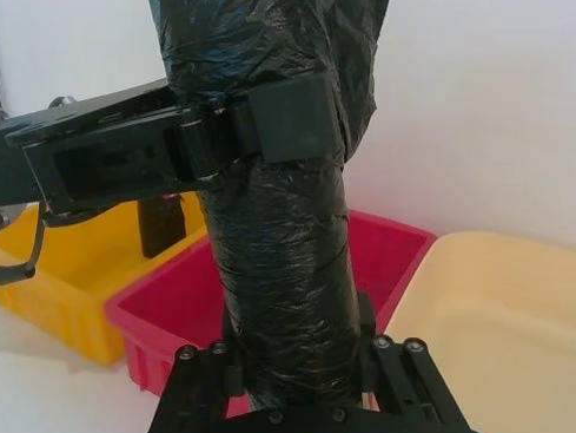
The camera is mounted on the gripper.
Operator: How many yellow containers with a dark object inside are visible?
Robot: One container.
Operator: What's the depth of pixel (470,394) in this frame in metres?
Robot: That's 0.357 metres.
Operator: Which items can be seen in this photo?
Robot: A robot arm or gripper partly wrapped in black plastic, several plastic containers, and a dark object are visible.
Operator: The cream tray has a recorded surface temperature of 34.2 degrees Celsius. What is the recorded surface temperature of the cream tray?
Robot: The recorded surface temperature of the cream tray is 34.2 degrees Celsius.
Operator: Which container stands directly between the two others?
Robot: The red bin.
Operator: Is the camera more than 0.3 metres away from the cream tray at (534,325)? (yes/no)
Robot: yes
